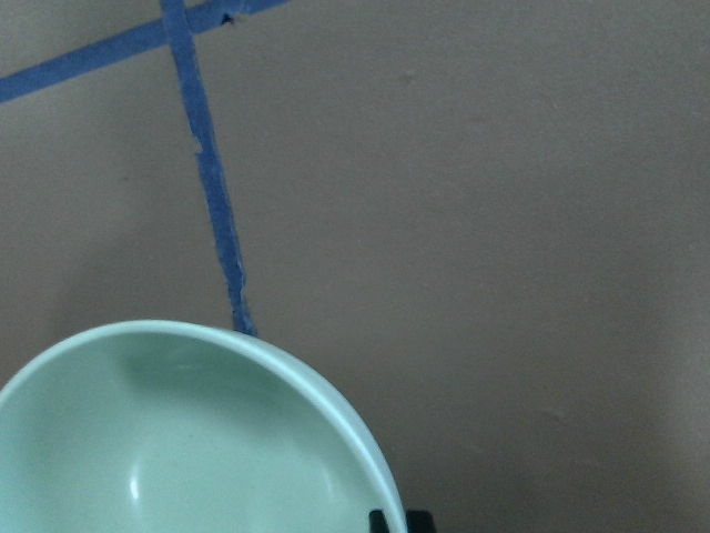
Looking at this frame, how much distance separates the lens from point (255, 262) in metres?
0.20

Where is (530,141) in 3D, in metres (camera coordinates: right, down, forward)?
(0.057, -0.040, 0.168)

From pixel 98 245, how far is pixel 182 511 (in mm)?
109

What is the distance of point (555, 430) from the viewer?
0.18 meters

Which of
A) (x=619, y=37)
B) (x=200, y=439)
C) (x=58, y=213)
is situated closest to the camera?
(x=619, y=37)

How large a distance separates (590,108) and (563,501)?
0.438 ft

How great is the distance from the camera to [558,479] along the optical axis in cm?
17.9

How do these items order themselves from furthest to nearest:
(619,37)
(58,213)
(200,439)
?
(58,213), (200,439), (619,37)

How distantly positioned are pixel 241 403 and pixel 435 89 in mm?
128

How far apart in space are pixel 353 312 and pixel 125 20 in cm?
14.1

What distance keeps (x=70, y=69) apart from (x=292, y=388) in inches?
6.04

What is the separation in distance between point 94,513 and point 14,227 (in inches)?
4.83

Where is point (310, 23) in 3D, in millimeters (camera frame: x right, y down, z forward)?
(-16, -84, 180)

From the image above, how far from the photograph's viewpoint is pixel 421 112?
17.5 cm

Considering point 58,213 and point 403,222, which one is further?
point 58,213

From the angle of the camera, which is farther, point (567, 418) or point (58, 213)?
point (58, 213)

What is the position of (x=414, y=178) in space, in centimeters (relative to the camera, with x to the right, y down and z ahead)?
(2.0, -3.0, 17.8)

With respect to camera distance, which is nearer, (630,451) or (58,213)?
(630,451)

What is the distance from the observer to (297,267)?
192 mm

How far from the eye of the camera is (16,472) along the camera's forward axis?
0.18m

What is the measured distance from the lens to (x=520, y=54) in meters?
0.17

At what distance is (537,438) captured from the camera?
0.18 meters

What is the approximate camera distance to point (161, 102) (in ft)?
0.65
